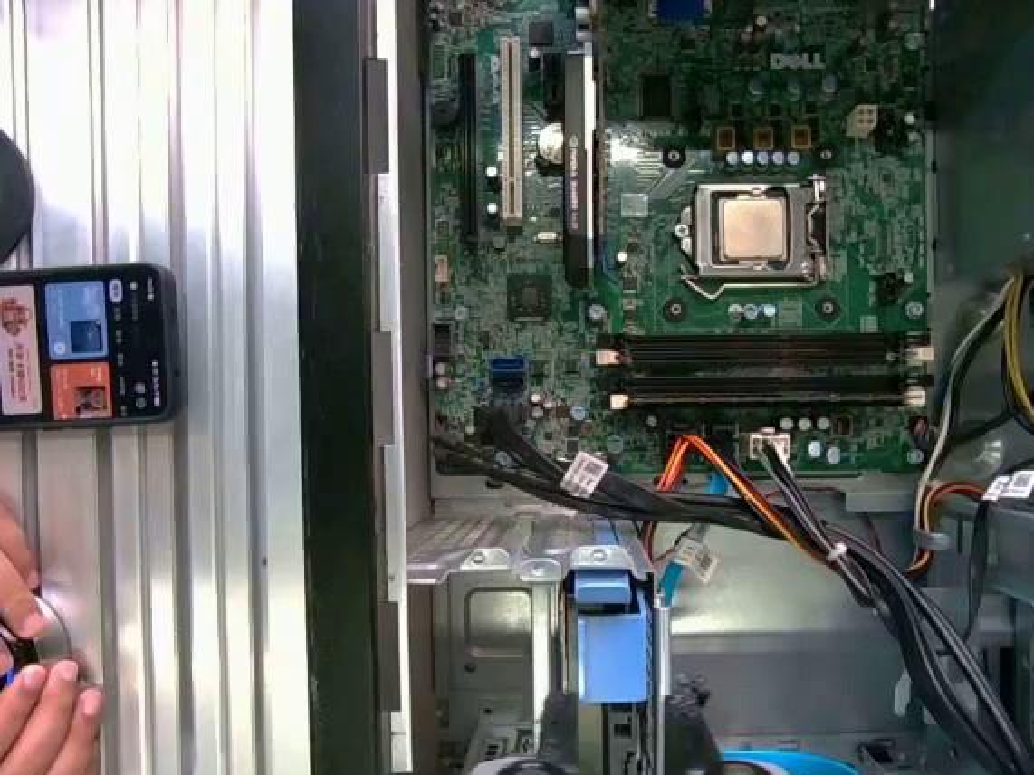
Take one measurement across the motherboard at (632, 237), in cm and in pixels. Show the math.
Physical size ≈ 24.3 cm
Edge pixels: (430, 237), (926, 237)
Size in pixels = 926 - 430 = 496 px
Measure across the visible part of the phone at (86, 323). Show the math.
Physical size ≈ 7.8 cm
Edge pixels: (85, 266), (90, 424)
Size in pixels = √((90 - 85)² + (424 - 266)²) = 158 px
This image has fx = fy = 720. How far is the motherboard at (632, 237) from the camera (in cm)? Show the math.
Distance = focal length · physical size / size in pixels = 720 · 24.3 / 496 = 35.3 cm
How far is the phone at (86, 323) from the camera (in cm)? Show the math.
Distance = focal length · physical size / size in pixels = 720 · 7.8 / 158 = 35.5 cm
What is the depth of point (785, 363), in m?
0.346
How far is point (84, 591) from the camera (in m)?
0.371
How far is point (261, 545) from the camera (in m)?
0.371
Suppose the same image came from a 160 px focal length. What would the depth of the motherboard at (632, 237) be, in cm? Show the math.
Distance = focal length · physical size / size in pixels = 160 · 24.3 / 496 = 7.8 cm
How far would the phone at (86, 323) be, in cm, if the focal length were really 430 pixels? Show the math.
Distance = focal length · physical size / size in pixels = 430 · 7.8 / 158 = 21.2 cm
